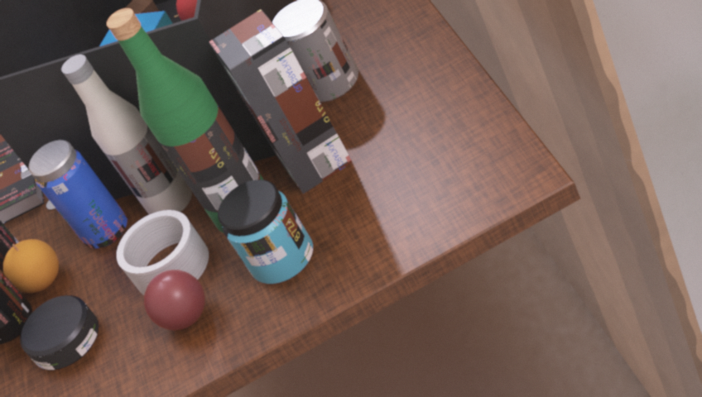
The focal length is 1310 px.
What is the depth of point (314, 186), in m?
1.51
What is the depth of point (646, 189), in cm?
139.2
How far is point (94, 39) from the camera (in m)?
1.86
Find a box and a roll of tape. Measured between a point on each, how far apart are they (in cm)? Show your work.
Box: pixel (281, 100), depth ≈ 142.8 cm
Roll of tape: pixel (155, 241), depth ≈ 152.9 cm
Gap in the image plane ≈ 21.9 cm
Depth gap = 152.9 - 142.8 = 10.1 cm
Total distance = √(gap in the image plane² + depth gap²) = √(21.9² + 10.1²) = 24.1 cm
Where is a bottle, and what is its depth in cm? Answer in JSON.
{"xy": [128, 141], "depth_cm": 149.2}
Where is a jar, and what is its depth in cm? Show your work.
Pixel: (78, 193)
Edges: (42, 147), (113, 242)
Size in pixels = √((113 - 42)² + (242 - 147)²) = 119 px
Real size ≈ 14.3 cm
Distance from the camera = focal length · real size / size in pixels = 1310 · 14.3 / 119 = 157.4 cm
